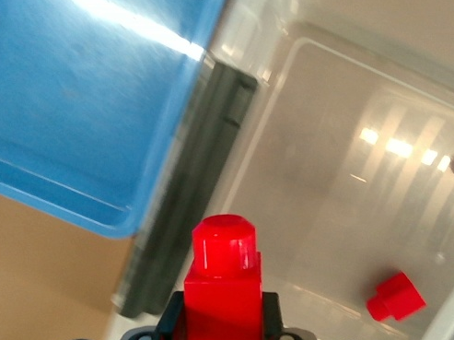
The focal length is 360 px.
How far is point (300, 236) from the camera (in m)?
0.41
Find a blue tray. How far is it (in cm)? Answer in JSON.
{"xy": [75, 63], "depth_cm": 37.3}
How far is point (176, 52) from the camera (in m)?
0.37
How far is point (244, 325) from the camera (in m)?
0.14
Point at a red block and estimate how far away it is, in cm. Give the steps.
Pixel: (222, 282)
Edge pixels: (184, 288), (261, 288)
Span in pixels = 261 - 184 = 77 px
Real span ≈ 3.0 cm
Depth = focal length * real span / span in pixels = 360 * 3.0 / 77 = 14.0 cm
